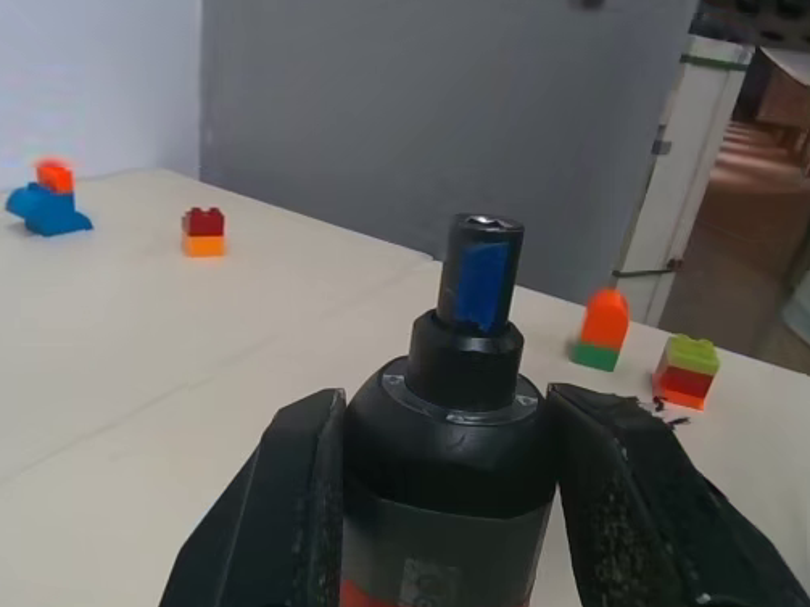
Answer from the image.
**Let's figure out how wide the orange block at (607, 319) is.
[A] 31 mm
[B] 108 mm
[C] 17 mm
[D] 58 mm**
A

